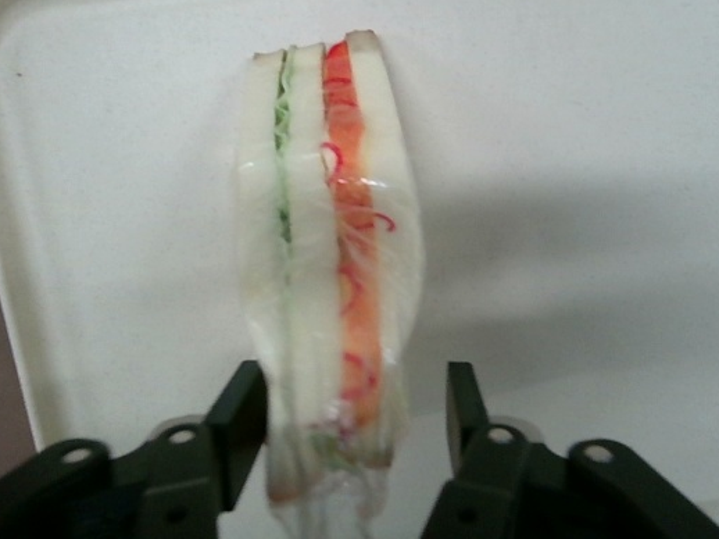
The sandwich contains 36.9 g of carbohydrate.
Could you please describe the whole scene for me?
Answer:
A sandwich in clear plastic wrap, with green and orange-red fillings between slices of white bread, lies on a white tray. Two black gripper fingers reach in from the bottom of the photo, one on either side of it.
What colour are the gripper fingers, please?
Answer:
The gripper fingers are black.
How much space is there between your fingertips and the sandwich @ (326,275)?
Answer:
50 millimetres
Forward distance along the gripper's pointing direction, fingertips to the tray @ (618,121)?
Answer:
61 millimetres
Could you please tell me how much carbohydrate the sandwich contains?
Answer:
The sandwich contains 36.9 g of carbohydrate.
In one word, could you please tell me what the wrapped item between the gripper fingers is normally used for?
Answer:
Eating
